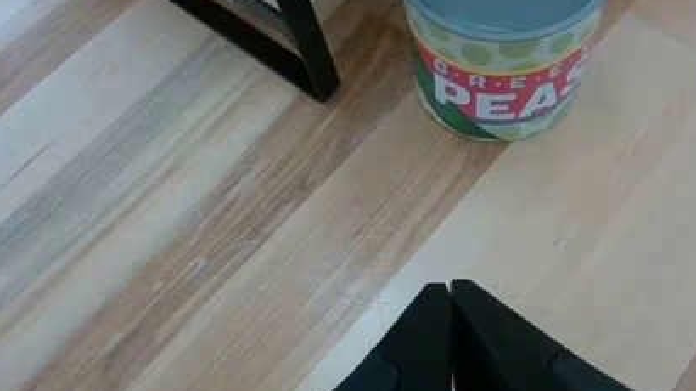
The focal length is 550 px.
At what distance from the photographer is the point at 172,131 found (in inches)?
8.92

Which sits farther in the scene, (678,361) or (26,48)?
(26,48)

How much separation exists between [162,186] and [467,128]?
11.7cm

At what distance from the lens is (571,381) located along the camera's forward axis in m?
0.06

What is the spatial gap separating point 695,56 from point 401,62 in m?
0.11

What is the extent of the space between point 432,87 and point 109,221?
5.12 inches

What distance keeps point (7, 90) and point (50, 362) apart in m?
0.12

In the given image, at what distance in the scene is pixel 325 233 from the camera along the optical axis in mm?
196

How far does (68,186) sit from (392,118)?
13.0cm

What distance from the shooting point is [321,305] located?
0.608 feet

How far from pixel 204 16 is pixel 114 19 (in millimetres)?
45

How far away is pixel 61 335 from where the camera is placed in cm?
19.9

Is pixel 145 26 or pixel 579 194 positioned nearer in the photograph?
pixel 579 194

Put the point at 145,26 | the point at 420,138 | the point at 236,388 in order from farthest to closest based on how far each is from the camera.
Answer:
the point at 145,26, the point at 420,138, the point at 236,388

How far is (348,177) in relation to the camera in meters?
0.20

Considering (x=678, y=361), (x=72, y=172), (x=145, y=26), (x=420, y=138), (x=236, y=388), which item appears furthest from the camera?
(x=145, y=26)

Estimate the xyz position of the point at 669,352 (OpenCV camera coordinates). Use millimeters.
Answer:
(98, 48, 156)

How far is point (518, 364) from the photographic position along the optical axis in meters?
0.07

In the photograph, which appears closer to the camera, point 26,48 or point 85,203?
point 85,203

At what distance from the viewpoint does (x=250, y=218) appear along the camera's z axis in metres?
0.20

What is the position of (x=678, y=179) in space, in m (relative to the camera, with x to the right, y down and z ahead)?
(0.113, -0.006, 0.178)

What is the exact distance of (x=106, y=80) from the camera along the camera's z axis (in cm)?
24.4

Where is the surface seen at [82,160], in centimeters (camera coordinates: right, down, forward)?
(-10.5, -1.4, 22.9)
